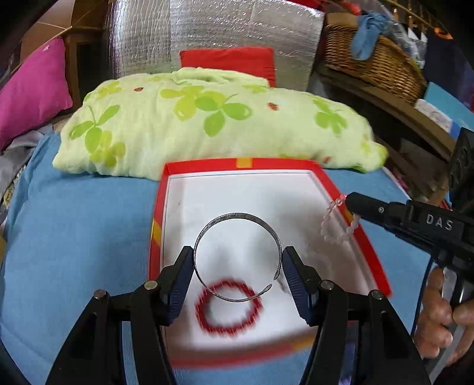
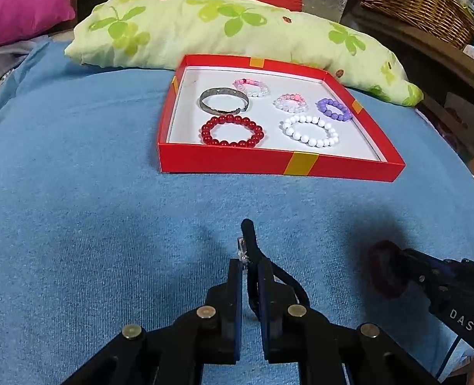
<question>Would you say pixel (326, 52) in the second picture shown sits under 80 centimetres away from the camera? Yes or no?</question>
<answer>yes</answer>
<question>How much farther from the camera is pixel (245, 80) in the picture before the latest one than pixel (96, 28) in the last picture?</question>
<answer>19.8 centimetres</answer>
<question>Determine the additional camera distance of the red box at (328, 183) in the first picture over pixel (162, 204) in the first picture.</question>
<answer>6.1 centimetres</answer>
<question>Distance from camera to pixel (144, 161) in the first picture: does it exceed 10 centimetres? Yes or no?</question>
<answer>yes</answer>
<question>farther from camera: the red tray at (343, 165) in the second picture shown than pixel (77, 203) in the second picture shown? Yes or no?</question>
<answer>yes</answer>
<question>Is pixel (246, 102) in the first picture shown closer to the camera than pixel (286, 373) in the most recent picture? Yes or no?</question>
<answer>no</answer>
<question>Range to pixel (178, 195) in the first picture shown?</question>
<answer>25.2 centimetres</answer>
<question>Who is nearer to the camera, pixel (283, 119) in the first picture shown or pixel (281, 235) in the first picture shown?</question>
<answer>pixel (281, 235) in the first picture shown</answer>
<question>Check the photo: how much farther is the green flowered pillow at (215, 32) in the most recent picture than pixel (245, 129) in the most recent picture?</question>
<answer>8.5 centimetres</answer>
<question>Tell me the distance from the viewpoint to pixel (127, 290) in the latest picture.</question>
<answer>13.4 centimetres</answer>
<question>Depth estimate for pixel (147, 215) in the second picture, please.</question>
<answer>17.4 centimetres</answer>
